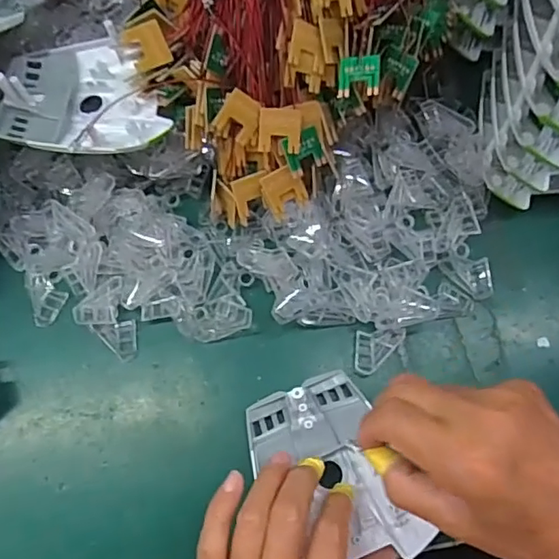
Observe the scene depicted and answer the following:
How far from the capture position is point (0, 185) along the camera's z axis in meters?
0.376

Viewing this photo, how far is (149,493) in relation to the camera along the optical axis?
32.7 centimetres

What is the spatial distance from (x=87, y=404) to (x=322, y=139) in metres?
0.225

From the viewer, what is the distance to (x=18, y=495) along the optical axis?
13.07 inches

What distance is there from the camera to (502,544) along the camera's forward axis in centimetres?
23.9

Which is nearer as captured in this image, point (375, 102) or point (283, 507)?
point (283, 507)

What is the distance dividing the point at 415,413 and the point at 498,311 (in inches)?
5.77

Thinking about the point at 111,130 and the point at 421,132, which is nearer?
the point at 111,130

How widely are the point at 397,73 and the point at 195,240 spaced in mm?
168

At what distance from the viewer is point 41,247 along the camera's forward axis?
369 millimetres

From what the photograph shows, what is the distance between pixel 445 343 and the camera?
0.357 m

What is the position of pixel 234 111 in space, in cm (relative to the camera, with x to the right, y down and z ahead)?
(-2.6, -10.0, 32.2)

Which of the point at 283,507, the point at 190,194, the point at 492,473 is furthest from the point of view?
the point at 190,194

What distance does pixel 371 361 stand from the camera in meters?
0.347

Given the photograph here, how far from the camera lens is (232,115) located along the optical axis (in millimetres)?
323

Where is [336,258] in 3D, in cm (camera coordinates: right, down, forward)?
(3.7, -1.4, 35.9)

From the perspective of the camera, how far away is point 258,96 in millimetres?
330

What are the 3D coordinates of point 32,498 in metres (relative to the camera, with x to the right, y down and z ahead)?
(-0.150, 0.134, 0.331)

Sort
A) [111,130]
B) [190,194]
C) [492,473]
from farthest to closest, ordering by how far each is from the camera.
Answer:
[190,194] → [111,130] → [492,473]

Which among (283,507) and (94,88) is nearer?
(283,507)

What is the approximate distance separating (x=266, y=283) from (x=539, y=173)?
19.2cm

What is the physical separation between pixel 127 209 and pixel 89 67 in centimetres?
9.9

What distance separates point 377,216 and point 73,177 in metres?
0.208
